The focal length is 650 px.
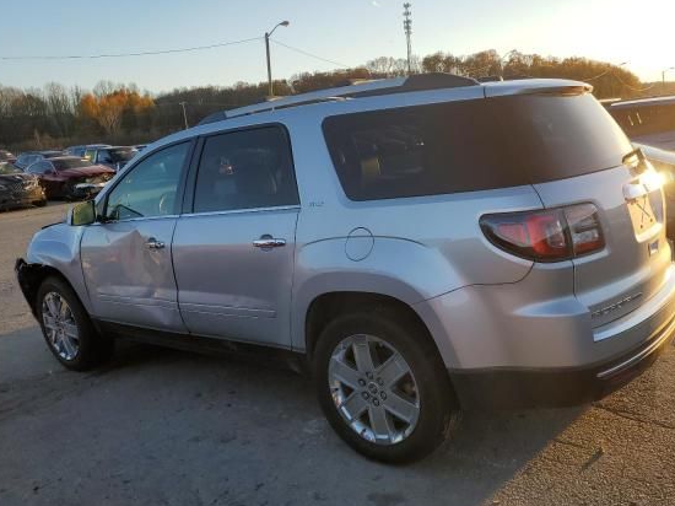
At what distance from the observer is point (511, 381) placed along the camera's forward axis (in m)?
2.78

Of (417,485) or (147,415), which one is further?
(147,415)

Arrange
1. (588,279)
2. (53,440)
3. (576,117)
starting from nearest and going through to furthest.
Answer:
1. (588,279)
2. (576,117)
3. (53,440)

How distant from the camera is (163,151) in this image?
14.4 ft

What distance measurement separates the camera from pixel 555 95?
3192 millimetres

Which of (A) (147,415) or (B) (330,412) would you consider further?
(A) (147,415)

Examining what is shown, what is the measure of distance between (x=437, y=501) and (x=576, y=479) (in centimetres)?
65

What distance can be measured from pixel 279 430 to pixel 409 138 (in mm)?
1839

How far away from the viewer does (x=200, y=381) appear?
468 centimetres

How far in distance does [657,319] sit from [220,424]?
8.19 ft

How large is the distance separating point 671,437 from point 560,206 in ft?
4.70

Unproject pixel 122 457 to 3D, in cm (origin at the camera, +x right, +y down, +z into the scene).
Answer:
(-119, 113, 363)

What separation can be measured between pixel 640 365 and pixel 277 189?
201 centimetres

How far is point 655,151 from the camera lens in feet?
20.1

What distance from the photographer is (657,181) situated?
348cm

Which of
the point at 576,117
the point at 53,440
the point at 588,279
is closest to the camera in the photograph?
the point at 588,279

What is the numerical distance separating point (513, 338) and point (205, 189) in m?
2.17

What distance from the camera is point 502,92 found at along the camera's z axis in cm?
300

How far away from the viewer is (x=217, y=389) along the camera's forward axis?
4.49m

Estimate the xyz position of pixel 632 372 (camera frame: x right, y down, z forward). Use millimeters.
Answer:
(1321, 536, 2880)

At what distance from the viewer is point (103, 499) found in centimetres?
322

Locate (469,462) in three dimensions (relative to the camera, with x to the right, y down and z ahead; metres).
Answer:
(0.65, 1.04, 3.20)

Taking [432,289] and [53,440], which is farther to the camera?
[53,440]
